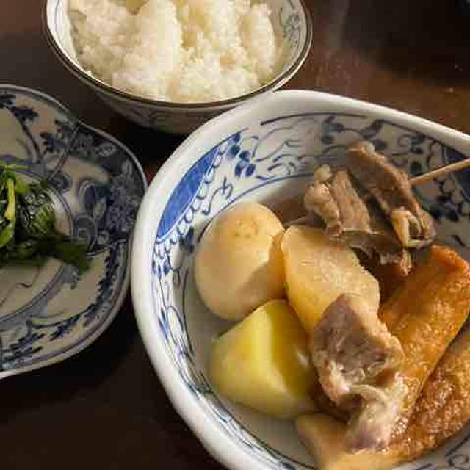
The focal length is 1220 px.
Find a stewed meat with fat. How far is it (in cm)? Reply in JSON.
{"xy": [359, 369], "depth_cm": 52.3}
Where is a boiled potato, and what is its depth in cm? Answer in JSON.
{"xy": [265, 363], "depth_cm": 53.4}
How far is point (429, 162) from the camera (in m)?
0.620
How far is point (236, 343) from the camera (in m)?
0.544
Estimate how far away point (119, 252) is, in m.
0.626
